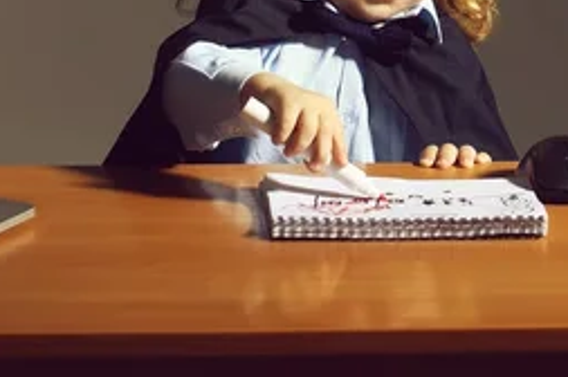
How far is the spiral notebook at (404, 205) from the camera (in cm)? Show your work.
Endpoints: (261, 205), (545, 205)
Physical size ≈ 21.7 cm
Size in the image = 545 - 261 = 284 px
Focal length ≈ 3230 px
Depth = focal length × physical size / size in the image = 3230 × 21.7 / 284 = 246.8 cm
